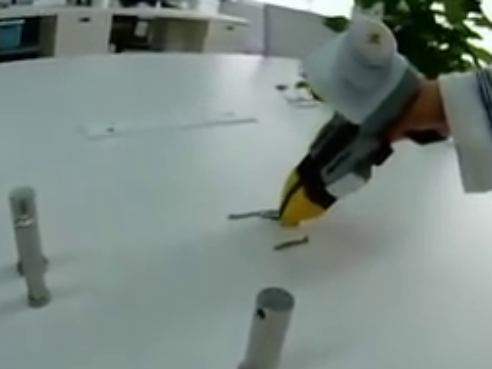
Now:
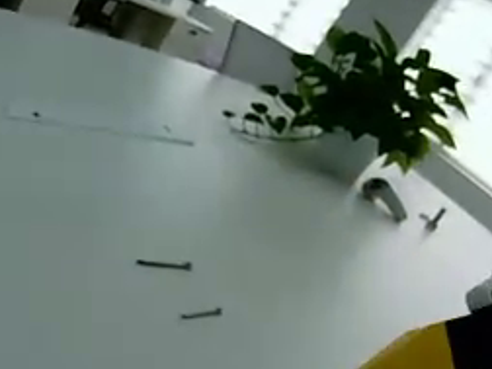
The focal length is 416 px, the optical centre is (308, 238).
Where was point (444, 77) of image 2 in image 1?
[467, 2]
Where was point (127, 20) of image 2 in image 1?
[163, 34]
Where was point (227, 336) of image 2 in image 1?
[316, 257]
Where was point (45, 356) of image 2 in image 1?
[165, 295]
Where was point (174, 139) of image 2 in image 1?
[238, 120]
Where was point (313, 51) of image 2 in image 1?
[346, 12]
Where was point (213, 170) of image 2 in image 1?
[279, 136]
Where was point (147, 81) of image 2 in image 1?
[199, 79]
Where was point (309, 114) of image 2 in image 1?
hidden
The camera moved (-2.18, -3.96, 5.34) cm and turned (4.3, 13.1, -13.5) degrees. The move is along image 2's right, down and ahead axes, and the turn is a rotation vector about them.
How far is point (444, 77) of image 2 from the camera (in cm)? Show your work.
Same point in image 1: (467, 2)
Lens distortion: too large to triangulate
Depth ≈ 82.4 cm
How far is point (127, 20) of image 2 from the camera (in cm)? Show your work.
Same point in image 1: (163, 34)
Lens distortion: too large to triangulate
Depth ≈ 317.1 cm
